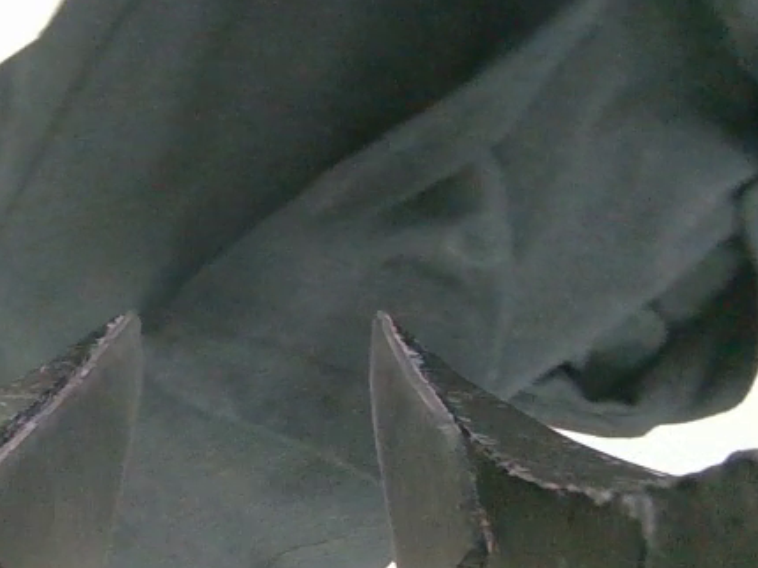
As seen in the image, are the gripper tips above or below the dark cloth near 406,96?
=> The gripper tips appear below the dark cloth near 406,96 in the image.
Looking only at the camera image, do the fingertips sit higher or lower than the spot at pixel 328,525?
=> In the camera image, the fingertips appear higher than the spot at pixel 328,525.
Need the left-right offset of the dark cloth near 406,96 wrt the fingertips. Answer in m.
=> Roughly 0.036 metres right for the dark cloth near 406,96.
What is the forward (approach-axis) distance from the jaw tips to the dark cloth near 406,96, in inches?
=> Around 2.2 inches to go.
